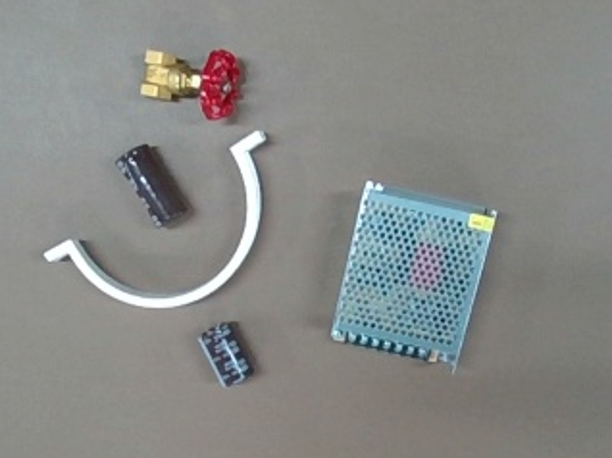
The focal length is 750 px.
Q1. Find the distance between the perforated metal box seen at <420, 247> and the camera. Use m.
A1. about 0.562 m

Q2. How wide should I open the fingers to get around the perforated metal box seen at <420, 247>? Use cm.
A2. about 9.9 cm

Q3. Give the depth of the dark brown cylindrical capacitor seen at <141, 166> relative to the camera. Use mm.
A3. about 573 mm

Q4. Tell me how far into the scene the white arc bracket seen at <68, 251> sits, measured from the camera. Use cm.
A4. about 59.0 cm

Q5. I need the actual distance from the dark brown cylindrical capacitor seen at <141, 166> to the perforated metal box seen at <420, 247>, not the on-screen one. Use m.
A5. about 0.222 m

